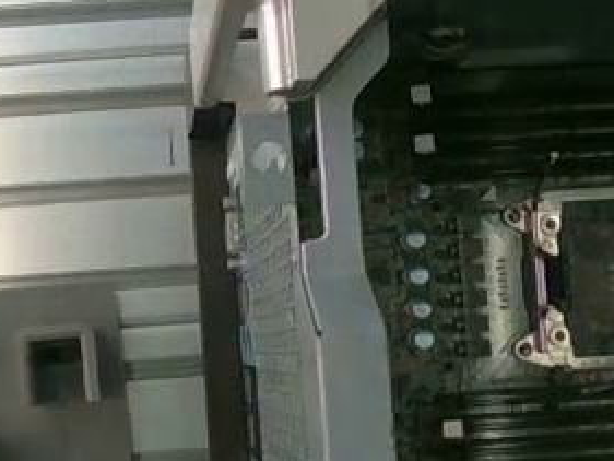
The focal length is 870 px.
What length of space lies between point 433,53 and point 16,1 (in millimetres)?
179

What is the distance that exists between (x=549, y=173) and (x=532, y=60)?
4.8 cm

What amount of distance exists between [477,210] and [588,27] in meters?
0.080

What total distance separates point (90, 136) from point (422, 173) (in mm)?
142

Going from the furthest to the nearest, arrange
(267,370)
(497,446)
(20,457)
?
(497,446)
(20,457)
(267,370)

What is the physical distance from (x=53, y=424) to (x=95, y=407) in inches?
0.75

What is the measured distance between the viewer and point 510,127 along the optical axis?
1.276 feet

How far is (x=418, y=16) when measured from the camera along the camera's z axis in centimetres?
31.9

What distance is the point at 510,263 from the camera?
380 mm

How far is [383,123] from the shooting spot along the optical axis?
0.377 meters

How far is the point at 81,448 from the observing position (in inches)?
13.77

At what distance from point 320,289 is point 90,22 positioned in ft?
0.705

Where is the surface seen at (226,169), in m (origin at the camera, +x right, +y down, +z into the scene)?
(-0.034, -0.025, 0.363)

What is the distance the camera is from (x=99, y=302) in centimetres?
36.0

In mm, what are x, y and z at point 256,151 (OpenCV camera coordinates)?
(-14, -20, 229)

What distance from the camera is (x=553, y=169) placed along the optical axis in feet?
1.279

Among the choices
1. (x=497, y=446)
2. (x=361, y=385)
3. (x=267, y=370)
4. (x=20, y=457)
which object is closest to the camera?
(x=361, y=385)

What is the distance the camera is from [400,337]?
36.7cm

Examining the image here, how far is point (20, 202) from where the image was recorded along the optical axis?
0.365 m

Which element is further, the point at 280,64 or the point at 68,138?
the point at 68,138

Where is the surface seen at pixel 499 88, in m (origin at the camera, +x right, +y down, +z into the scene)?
(0.079, -0.059, 0.391)

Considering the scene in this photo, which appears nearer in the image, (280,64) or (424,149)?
(280,64)

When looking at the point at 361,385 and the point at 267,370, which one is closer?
the point at 361,385
